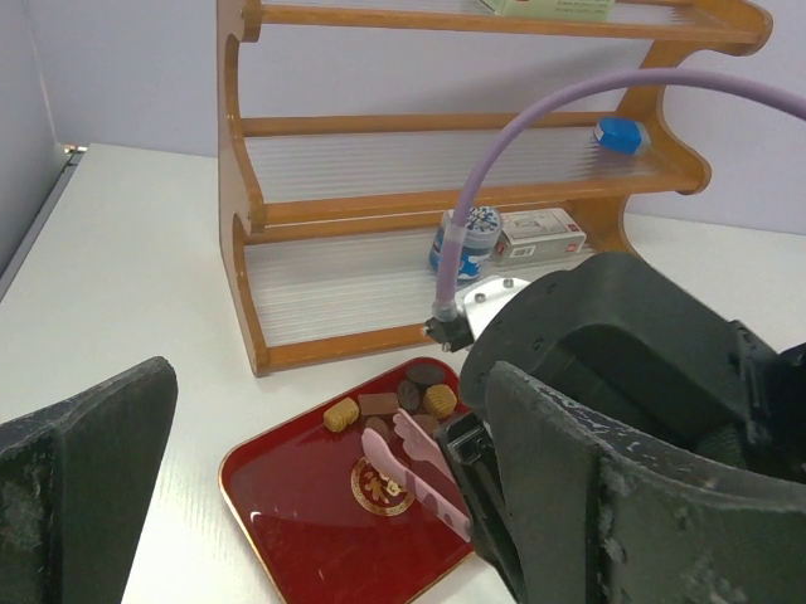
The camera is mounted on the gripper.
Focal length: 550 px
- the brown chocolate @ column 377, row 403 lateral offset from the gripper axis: 0.028 metres right
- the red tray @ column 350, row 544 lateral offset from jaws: 0.005 metres right
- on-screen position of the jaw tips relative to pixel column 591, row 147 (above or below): below
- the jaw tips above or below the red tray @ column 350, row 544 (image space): above
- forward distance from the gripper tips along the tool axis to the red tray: 0.040 metres
